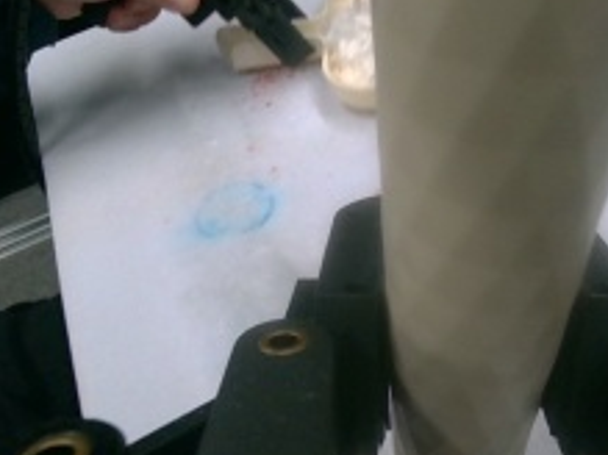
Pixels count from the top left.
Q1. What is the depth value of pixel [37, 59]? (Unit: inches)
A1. approx. 21.9 inches

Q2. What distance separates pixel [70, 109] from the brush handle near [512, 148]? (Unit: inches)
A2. approx. 19.0 inches

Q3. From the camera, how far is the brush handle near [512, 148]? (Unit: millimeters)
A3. approx. 51 millimeters

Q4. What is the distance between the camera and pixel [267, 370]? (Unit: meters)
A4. approx. 0.068 meters

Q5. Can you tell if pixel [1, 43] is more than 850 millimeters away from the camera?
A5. no

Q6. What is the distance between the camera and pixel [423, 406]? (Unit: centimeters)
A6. approx. 8.0 centimeters

